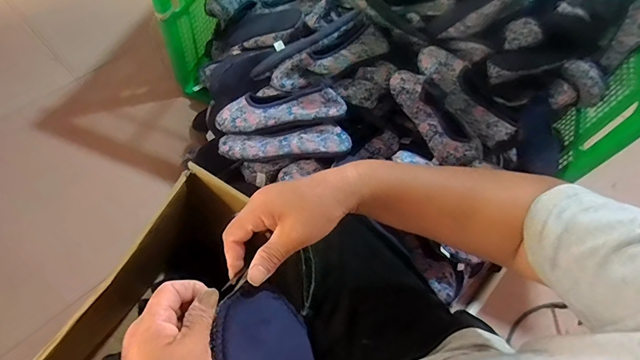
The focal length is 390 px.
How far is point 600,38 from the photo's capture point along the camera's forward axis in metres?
0.924

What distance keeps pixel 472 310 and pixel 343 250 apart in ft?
1.850

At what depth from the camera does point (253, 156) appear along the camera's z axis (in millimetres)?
760

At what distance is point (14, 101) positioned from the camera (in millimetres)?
1076

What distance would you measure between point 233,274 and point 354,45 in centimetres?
60.5

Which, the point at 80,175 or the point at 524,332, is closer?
the point at 524,332

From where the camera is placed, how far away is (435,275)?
2.666ft

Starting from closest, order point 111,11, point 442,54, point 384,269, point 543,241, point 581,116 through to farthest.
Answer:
point 543,241
point 384,269
point 442,54
point 581,116
point 111,11

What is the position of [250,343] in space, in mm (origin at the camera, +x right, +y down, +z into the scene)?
(-59, 138, 322)

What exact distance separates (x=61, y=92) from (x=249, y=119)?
0.735 metres

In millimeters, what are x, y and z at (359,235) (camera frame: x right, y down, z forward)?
(53, 77, 545)

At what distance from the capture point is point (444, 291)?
0.812 m

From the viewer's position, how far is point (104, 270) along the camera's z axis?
96.8 centimetres

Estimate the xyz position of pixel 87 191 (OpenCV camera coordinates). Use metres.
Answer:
(-0.636, 0.030, 1.016)

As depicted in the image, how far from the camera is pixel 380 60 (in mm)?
854

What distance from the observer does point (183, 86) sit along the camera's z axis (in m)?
1.126

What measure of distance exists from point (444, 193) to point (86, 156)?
1.014 m

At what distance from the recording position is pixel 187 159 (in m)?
1.014

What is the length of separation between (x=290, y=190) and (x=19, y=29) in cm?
136.9

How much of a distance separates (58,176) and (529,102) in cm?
116.6

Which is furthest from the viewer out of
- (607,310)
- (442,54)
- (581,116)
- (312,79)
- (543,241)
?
(581,116)

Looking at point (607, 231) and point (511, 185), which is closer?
point (607, 231)

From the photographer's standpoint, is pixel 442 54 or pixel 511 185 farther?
pixel 442 54
